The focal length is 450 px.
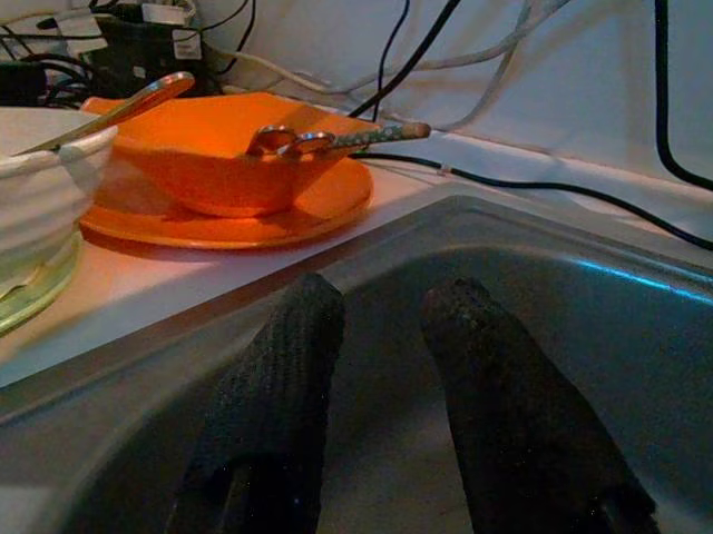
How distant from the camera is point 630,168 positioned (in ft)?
1.13

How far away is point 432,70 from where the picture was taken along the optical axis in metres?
0.42

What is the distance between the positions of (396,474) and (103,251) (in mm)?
239

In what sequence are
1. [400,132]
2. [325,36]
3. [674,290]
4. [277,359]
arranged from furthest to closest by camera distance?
1. [325,36]
2. [674,290]
3. [400,132]
4. [277,359]

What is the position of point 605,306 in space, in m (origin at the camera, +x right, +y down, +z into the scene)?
(0.170, 0.031, 0.294)

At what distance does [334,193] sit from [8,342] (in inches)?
8.58

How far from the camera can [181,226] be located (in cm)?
28.1

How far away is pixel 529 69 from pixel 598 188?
11.4cm

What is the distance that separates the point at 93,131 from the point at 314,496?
0.575ft

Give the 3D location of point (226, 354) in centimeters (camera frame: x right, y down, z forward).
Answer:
(-5.4, 4.0, 19.0)

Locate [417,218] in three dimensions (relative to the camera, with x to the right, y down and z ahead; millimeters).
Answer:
(49, -32, 336)

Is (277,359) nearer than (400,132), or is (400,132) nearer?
(277,359)

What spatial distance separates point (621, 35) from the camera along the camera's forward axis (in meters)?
0.32

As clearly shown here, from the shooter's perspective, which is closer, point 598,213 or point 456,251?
point 456,251

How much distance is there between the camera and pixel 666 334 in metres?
0.28

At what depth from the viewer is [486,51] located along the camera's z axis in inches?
14.11

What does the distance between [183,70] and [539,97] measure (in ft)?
1.51

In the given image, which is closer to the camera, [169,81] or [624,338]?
[169,81]

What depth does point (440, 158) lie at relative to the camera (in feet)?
1.45

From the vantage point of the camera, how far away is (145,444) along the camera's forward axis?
15.4cm

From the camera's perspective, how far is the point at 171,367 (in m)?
0.18

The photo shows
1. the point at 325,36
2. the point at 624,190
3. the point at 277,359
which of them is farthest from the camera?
the point at 325,36

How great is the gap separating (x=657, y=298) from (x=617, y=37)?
0.19 m
